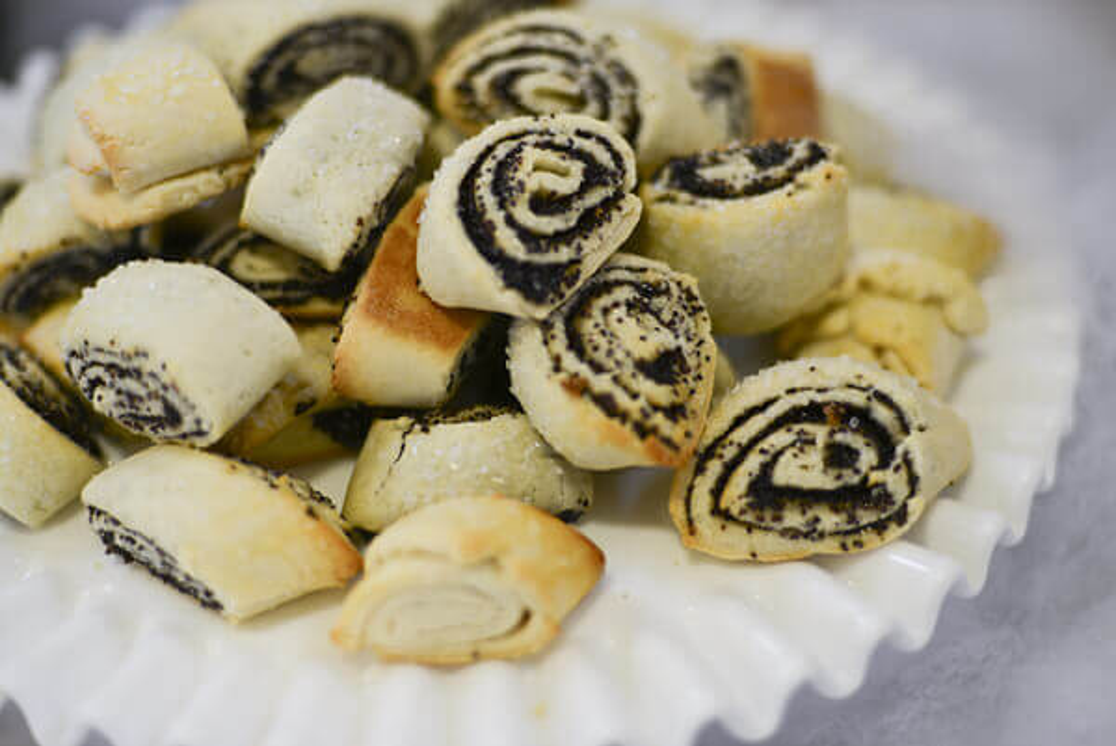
The maximum extent of the spiral pastry located at (815,462) is roughly 4.6 centimetres.
The spiral pastry located at (815,462) is at a depth of 22.5 centimetres.
